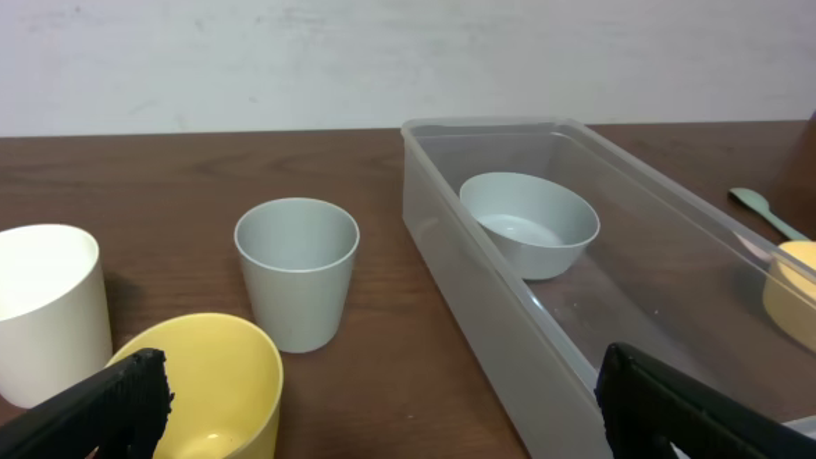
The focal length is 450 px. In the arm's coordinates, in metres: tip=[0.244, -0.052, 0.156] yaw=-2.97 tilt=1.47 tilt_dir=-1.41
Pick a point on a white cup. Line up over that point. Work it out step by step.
White cup: at (47, 324)
Spot straight below the gripper: below the image
Offset right in the image: about -0.153 m
Offset up in the image: about 0.097 m
Image right, in the arm's axes = (cos(yaw), sin(yaw)) = (cos(-2.97), sin(-2.97)) = (-0.985, -0.171)
Image up, in the arm's axes = (-sin(yaw), cos(yaw)) = (0.171, -0.985)
Move = offset right * image right + offset up * image up = -0.153 * (-0.985, -0.171) + 0.097 * (0.171, -0.985) = (0.167, -0.069) m
Goal = tip + move = (0.244, -0.052) + (0.167, -0.069) = (0.411, -0.121) m
Length of the move = sqrt(0.167^2 + (-0.069)^2) = 0.181 m
Lined up before moving (within 0.02 m)? 0.181 >= 0.02, so no
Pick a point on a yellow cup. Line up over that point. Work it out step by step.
Yellow cup: at (224, 370)
Spot straight below the gripper: below the image
Offset right in the image: about -0.063 m
Offset up in the image: about 0.091 m
Image right, in the arm's axes = (cos(yaw), sin(yaw)) = (cos(-2.97), sin(-2.97)) = (-0.985, -0.171)
Image up, in the arm's axes = (-sin(yaw), cos(yaw)) = (0.171, -0.985)
Move = offset right * image right + offset up * image up = -0.063 * (-0.985, -0.171) + 0.091 * (0.171, -0.985) = (0.078, -0.079) m
Goal = tip + move = (0.244, -0.052) + (0.078, -0.079) = (0.322, -0.131) m
Length of the move = sqrt(0.078^2 + (-0.079)^2) = 0.111 m
Lined up before moving (within 0.02 m)? 0.111 >= 0.02, so no
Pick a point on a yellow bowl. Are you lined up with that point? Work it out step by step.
Yellow bowl: at (790, 290)
Spot straight below the gripper: below the image
Offset right in the image: about 0.256 m
Offset up in the image: about 0.137 m
Image right, in the arm's axes = (cos(yaw), sin(yaw)) = (cos(-2.97), sin(-2.97)) = (-0.985, -0.171)
Image up, in the arm's axes = (-sin(yaw), cos(yaw)) = (0.171, -0.985)
Move = offset right * image right + offset up * image up = 0.256 * (-0.985, -0.171) + 0.137 * (0.171, -0.985) = (-0.229, -0.179) m
Goal = tip + move = (0.244, -0.052) + (-0.229, -0.179) = (0.015, -0.231) m
Length of the move = sqrt((-0.229)^2 + (-0.179)^2) = 0.291 m
Lined up (within 0.02 m)? 0.291 >= 0.02, so no
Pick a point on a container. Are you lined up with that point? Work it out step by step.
Container: at (659, 291)
Spot straight below the gripper: below the image
Offset right in the image: about 0.242 m
Offset up in the image: about 0.205 m
Image right, in the arm's axes = (cos(yaw), sin(yaw)) = (cos(-2.97), sin(-2.97)) = (-0.985, -0.171)
Image up, in the arm's axes = (-sin(yaw), cos(yaw)) = (0.171, -0.985)
Move = offset right * image right + offset up * image up = 0.242 * (-0.985, -0.171) + 0.205 * (0.171, -0.985) = (-0.203, -0.243) m
Goal = tip + move = (0.244, -0.052) + (-0.203, -0.243) = (0.041, -0.295) m
Length of the move = sqrt((-0.203)^2 + (-0.243)^2) = 0.317 m
Lined up (within 0.02 m)? 0.317 >= 0.02, so no
